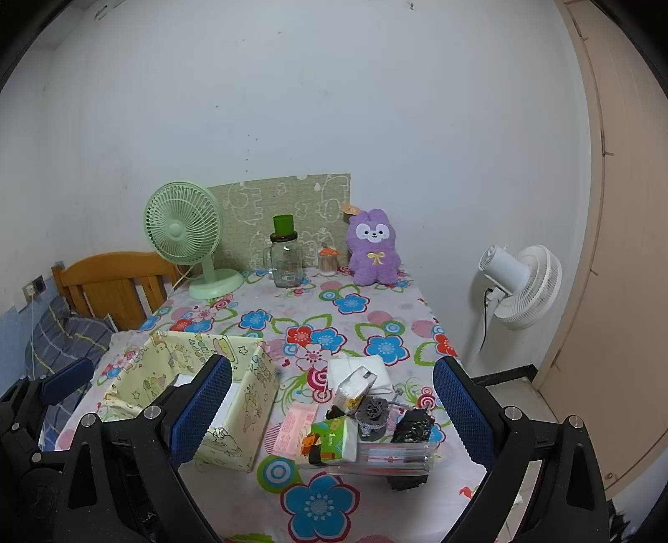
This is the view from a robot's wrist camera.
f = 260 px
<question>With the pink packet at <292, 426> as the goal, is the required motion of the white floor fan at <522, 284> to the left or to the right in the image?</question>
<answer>Left.</answer>
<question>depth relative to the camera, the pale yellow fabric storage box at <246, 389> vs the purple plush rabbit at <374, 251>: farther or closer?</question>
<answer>Closer.</answer>
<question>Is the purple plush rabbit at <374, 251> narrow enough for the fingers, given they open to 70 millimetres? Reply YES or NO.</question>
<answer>NO.</answer>
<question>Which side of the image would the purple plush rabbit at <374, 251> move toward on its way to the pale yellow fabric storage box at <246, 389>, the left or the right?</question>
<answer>Left.</answer>
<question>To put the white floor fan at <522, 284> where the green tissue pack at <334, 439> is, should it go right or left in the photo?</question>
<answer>Left.</answer>
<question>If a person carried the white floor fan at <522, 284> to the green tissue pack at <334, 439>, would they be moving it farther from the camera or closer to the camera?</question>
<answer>Closer.</answer>
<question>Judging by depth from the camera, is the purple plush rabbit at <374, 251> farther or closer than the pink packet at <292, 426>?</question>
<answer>Farther.</answer>
